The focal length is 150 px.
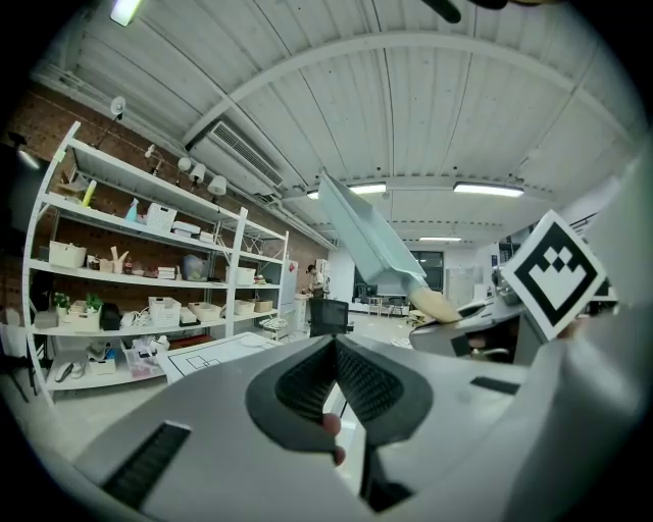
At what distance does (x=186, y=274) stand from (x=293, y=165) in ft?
7.006

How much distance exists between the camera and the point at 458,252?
4.719 meters

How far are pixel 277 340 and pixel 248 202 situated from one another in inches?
101.87

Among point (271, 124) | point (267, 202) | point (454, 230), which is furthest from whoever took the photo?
point (454, 230)

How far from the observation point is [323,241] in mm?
5029

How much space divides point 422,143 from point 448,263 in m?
4.838

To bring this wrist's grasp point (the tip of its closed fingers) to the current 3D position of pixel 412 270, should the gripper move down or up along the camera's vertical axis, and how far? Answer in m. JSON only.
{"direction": "up", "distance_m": 0.034}

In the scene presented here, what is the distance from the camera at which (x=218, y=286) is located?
5.060 feet

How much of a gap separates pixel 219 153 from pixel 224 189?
537 millimetres

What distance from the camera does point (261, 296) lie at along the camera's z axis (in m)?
2.763

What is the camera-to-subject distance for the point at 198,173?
1.239m

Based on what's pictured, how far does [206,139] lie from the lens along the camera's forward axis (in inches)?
49.24

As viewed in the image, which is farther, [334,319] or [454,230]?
[454,230]

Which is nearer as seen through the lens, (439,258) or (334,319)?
(334,319)

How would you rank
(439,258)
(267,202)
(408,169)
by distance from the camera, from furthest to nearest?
(439,258) → (267,202) → (408,169)

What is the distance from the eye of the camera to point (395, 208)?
3.298 m

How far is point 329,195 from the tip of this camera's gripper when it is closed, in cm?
17.0

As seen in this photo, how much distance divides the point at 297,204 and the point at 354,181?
5.155 feet

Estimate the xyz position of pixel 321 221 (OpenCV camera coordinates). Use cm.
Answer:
(-19.6, -114.1, 451.5)

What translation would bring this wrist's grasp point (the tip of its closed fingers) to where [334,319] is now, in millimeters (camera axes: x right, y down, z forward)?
(61, 672, 1688)

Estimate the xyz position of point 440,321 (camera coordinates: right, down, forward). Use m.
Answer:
(0.129, 0.071, 0.148)

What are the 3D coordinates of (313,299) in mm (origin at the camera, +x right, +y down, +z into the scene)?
(-177, 474, 1818)

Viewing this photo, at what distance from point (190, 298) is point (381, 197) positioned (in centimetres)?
369.6

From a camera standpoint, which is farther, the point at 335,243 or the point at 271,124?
the point at 335,243

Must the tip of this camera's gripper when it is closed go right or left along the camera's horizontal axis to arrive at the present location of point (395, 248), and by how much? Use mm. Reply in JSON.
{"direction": "right", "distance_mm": 123}

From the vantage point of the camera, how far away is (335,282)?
5.623 metres

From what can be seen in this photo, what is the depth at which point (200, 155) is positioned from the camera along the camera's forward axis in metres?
1.474
